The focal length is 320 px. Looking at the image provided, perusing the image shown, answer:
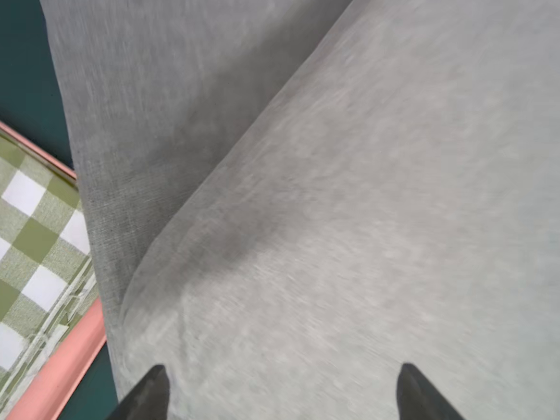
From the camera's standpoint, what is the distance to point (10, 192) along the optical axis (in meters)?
0.241

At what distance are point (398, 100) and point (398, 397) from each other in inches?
4.75

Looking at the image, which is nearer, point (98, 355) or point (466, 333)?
point (466, 333)

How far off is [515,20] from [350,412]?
0.689 feet

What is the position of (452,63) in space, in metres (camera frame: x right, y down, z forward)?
(0.088, -0.070, 0.162)

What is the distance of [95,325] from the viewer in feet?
0.812

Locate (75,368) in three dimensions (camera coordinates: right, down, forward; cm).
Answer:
(-15.5, 11.3, 24.7)

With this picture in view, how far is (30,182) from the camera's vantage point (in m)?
0.242

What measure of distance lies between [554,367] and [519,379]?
25 millimetres

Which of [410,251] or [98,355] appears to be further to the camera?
[98,355]

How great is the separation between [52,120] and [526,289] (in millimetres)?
337

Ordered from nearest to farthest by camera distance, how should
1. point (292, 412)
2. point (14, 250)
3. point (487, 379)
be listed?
point (292, 412)
point (487, 379)
point (14, 250)

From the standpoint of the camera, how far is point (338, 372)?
5.98 inches

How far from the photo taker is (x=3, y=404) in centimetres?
23.9

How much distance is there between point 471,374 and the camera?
168mm

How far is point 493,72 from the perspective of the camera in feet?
0.554

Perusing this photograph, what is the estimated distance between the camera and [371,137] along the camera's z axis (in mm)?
152

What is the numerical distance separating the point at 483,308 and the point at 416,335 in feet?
0.138

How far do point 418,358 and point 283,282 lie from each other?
7.9 cm

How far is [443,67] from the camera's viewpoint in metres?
0.161

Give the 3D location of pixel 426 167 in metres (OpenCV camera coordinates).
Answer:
(0.073, -0.020, 0.159)

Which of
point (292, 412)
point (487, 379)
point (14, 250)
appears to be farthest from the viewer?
point (14, 250)

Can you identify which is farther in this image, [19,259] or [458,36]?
[19,259]
